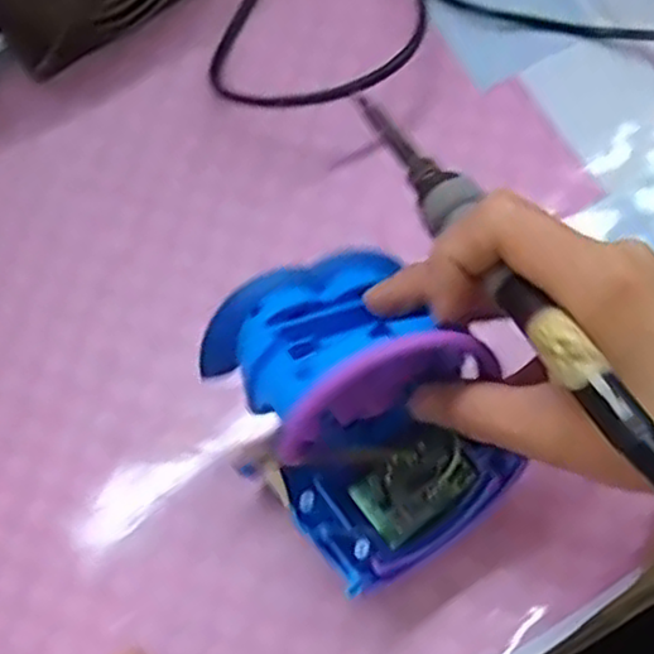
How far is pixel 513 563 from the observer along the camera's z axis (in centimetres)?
33.9

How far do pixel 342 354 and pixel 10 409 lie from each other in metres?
0.192

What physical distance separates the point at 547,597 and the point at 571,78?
254mm

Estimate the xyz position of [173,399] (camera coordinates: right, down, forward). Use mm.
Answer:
(-68, 33, 393)

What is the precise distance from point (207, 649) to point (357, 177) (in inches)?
8.84

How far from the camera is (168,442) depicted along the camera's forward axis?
0.384 meters

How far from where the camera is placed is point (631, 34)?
0.440 meters

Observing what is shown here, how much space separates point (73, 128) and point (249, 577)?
245mm

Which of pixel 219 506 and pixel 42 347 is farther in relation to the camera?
pixel 42 347

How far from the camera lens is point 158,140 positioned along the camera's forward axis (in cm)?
44.6

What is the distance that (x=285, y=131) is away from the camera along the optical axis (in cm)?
43.8

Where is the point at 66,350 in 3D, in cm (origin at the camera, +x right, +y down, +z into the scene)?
(-11.9, 1.2, 40.9)

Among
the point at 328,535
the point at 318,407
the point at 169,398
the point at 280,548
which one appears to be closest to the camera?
the point at 318,407

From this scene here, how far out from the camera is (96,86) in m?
0.467

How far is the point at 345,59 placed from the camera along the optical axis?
458 millimetres

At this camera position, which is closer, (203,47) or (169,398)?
(169,398)

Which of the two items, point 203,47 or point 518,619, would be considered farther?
point 203,47

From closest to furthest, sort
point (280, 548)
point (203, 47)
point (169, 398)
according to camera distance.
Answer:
point (280, 548)
point (169, 398)
point (203, 47)

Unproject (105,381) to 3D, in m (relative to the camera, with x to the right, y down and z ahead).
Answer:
(-0.100, 0.026, 0.402)

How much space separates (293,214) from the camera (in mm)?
422

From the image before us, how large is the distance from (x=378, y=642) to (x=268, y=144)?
9.51 inches

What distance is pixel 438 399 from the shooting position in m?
0.299

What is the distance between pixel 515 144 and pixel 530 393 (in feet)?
0.619
